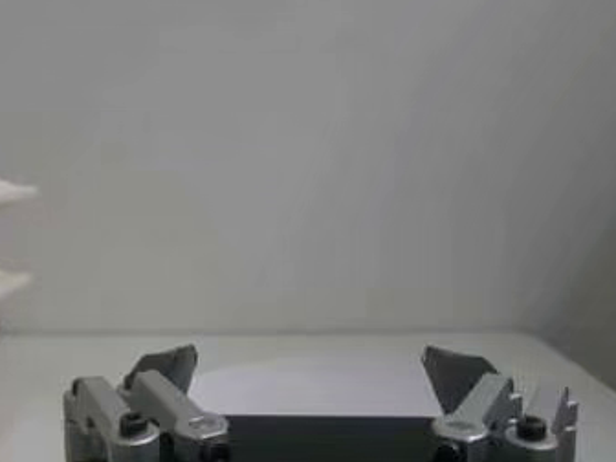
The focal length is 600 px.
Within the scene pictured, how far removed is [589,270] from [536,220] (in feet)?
0.30

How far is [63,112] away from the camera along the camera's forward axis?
2.161 feet

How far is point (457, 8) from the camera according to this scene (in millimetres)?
670

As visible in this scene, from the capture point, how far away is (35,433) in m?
0.45

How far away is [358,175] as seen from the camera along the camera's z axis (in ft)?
2.27

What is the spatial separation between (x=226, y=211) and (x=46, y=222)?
20.5 centimetres

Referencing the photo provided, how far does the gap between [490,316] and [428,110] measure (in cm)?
25.5

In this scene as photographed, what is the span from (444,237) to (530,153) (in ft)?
0.46

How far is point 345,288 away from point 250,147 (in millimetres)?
198

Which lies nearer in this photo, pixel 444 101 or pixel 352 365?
pixel 352 365

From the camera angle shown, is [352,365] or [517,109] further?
[517,109]

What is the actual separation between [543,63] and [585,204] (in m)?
0.17

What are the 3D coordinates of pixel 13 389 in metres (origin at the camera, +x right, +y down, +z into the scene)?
(-0.265, 0.143, 0.531)

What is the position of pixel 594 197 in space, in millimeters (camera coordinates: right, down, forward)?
(337, -40, 717)

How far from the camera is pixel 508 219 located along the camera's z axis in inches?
28.03

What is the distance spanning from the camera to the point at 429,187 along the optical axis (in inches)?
27.52

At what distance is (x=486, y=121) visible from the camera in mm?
693

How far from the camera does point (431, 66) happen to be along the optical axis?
0.68m

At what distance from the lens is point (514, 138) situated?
0.70 meters

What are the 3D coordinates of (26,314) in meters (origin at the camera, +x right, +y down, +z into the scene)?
(-0.327, 0.097, 0.684)

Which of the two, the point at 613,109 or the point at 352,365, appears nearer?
the point at 352,365
